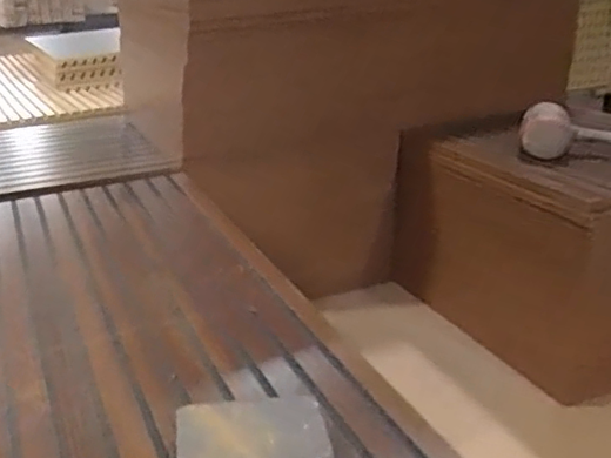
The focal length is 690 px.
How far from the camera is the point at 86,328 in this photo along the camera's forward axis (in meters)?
0.62

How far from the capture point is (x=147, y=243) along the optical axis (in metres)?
0.80

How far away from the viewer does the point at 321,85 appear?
42.48 inches

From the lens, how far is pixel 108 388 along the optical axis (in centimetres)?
54.8

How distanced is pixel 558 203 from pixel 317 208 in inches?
15.28

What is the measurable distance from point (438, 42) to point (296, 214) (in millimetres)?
380

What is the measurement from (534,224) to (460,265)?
162 mm

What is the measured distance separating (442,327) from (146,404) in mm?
740

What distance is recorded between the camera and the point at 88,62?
201.2cm

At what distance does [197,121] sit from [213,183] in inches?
5.12

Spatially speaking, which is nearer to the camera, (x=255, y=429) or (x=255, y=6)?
(x=255, y=429)

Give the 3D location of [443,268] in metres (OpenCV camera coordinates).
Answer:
(0.220, 0.061, 1.178)

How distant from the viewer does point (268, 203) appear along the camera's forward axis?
121.8 centimetres

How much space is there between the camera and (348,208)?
3.922ft

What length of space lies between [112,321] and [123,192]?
33.2 centimetres

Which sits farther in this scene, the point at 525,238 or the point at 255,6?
the point at 525,238

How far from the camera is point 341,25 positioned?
3.317 feet

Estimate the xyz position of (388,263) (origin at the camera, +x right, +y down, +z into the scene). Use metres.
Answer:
(0.139, 0.057, 1.239)

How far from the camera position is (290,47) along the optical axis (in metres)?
1.01

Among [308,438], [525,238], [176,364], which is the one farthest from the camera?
[525,238]

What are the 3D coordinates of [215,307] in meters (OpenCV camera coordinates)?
(-0.088, 0.075, 0.666)

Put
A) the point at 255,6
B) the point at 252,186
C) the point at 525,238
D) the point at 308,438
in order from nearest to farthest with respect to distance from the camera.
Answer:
1. the point at 308,438
2. the point at 255,6
3. the point at 525,238
4. the point at 252,186

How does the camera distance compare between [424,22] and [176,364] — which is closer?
[176,364]
